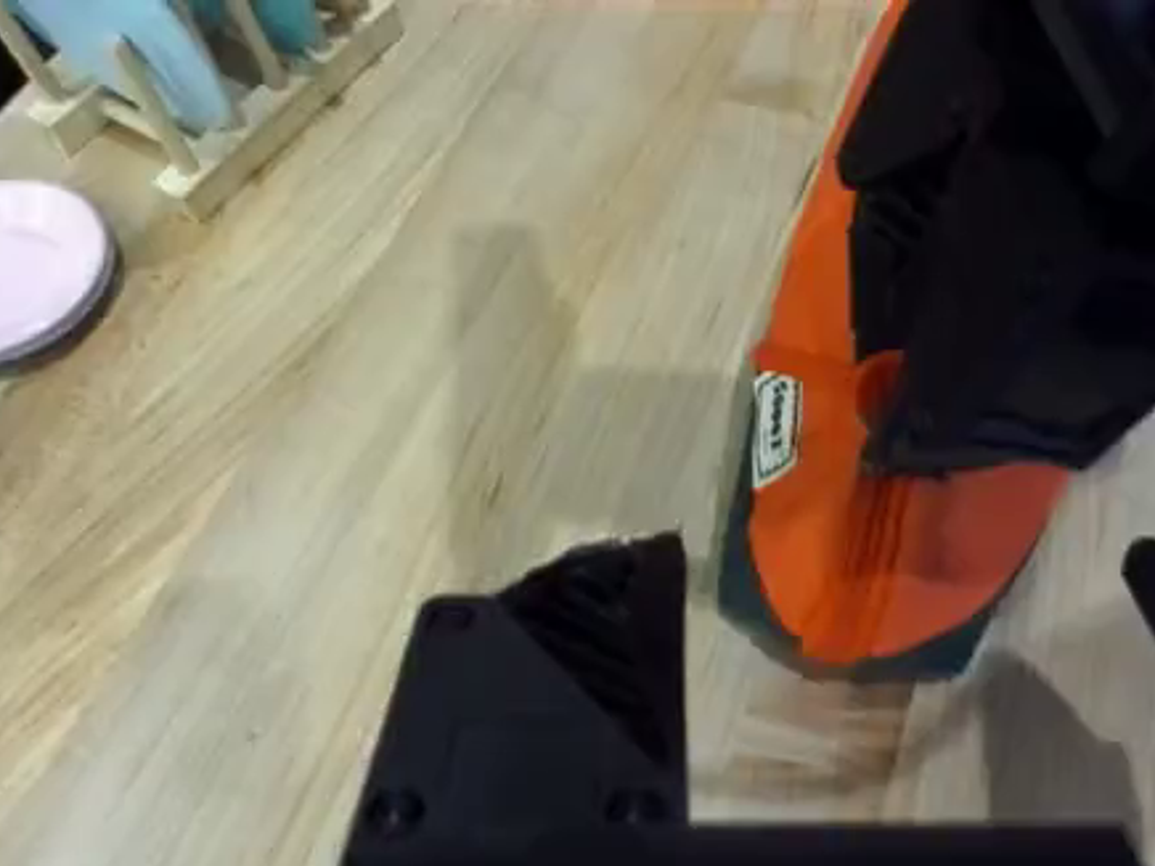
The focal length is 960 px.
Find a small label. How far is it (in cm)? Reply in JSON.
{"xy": [777, 387], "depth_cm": 27.2}
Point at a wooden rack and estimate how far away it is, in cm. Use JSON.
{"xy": [282, 88], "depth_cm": 37.5}
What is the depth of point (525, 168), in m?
0.380
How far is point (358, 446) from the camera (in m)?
0.323
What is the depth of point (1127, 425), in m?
0.168
